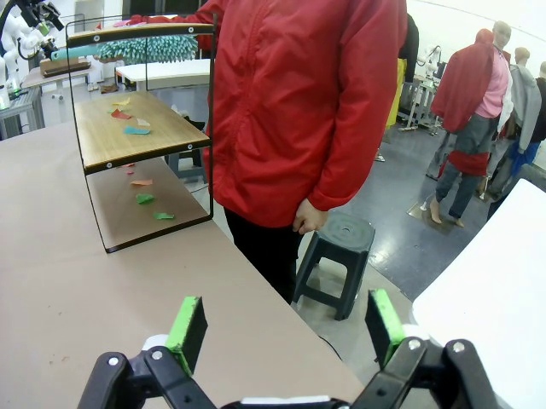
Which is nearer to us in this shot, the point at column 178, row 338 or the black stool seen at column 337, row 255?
It's the point at column 178, row 338.

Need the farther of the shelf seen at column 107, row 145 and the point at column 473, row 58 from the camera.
The point at column 473, row 58, I'd say.

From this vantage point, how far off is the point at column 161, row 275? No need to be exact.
It's 0.4 metres away.

